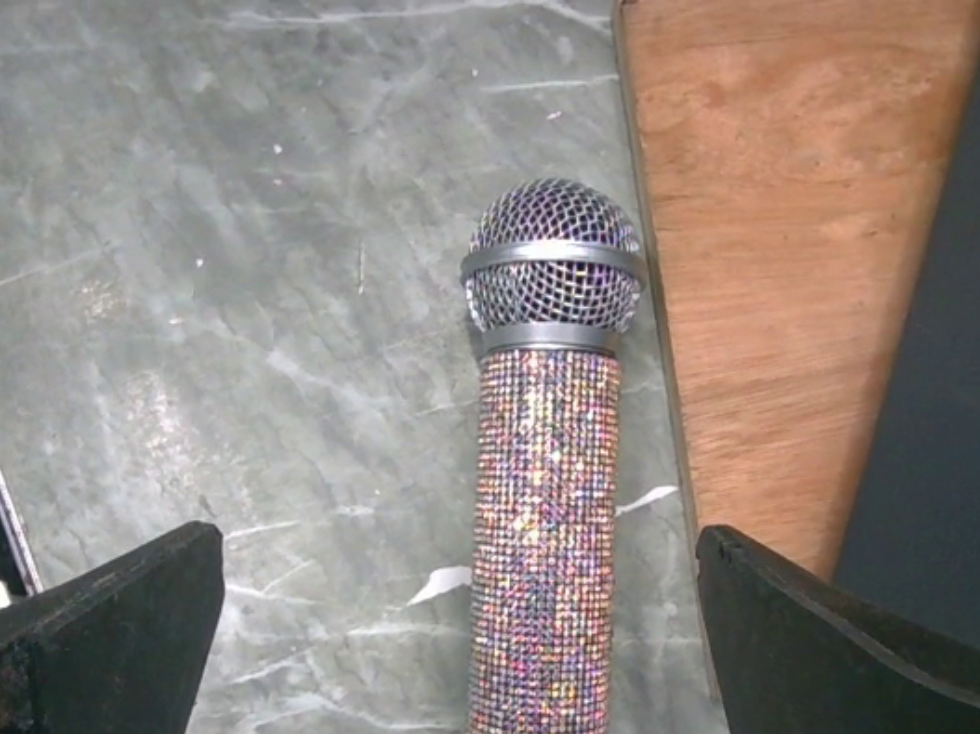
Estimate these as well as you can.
gripper close to the wooden board located at (793, 97): should it move right or left to line up? Answer in JSON.
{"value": "right"}

Seen in the photo, is the wooden board located at (793, 97) positioned left or right of the microphone located at (551, 268)? Answer in JSON.
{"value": "right"}

Down or up in the picture: which way must the wooden board located at (793, 97) go to end up at the microphone located at (551, 268)? Answer in JSON.
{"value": "down"}

